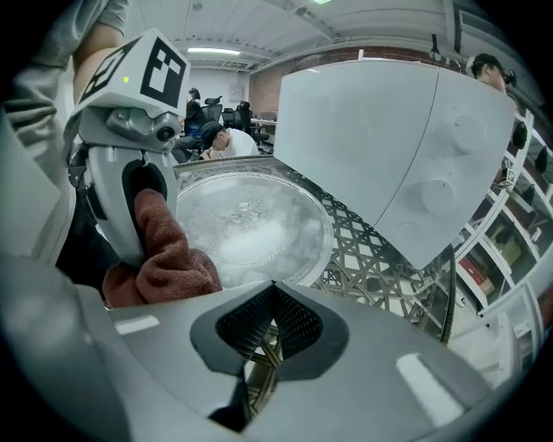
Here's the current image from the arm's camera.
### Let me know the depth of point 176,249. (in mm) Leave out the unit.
88

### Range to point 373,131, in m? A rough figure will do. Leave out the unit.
0.14

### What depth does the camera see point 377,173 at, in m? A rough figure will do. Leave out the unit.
0.15

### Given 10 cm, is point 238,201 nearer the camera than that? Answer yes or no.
no

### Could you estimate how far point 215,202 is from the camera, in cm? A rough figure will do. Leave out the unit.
22

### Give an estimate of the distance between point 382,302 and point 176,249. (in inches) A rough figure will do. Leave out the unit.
9

